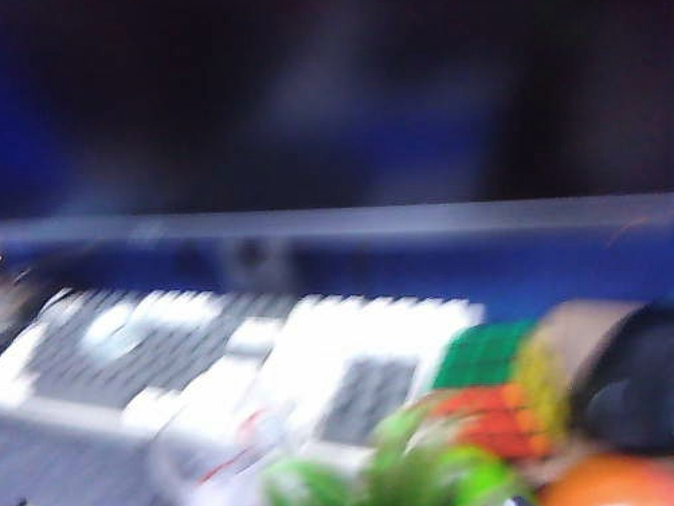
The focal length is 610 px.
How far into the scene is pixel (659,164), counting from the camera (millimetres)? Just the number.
260
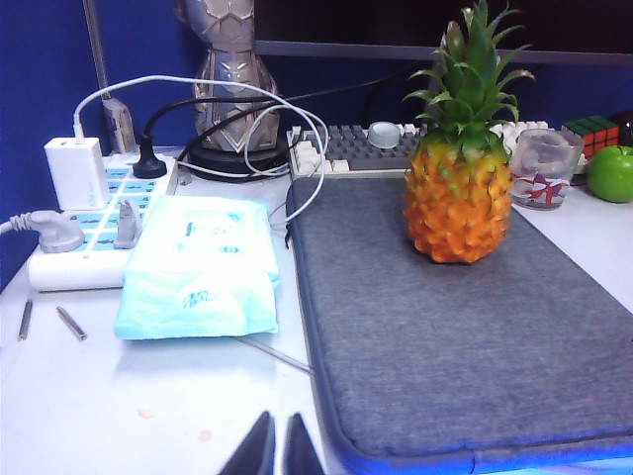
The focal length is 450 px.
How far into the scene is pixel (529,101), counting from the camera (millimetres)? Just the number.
771
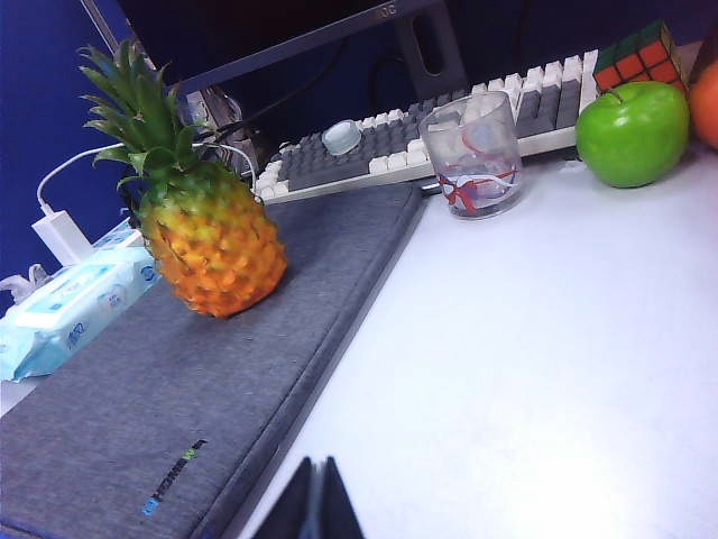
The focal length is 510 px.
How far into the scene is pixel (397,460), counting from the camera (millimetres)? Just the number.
280
